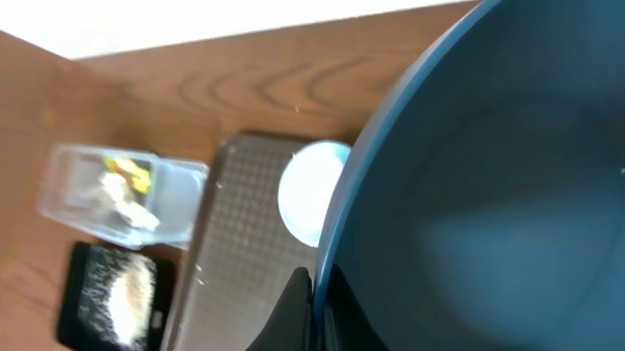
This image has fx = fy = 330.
### Tell me if the surface at <523, 112> is farther away than the surface at <13, 84>. Answer yes or no.
no

### Give me the depth of the surface at <242, 168>. Give it in inches.
19.9 inches

### Does the surface at <99, 305> fall at a range of less than 10 inches from the camera? Answer yes or no.
no

### whether the surface at <295, 126> is farther from the viewer than the surface at <603, 117>
Answer yes or no.
yes

### So how far away from us is the surface at <269, 298> in this picture, in inches?
17.5 inches

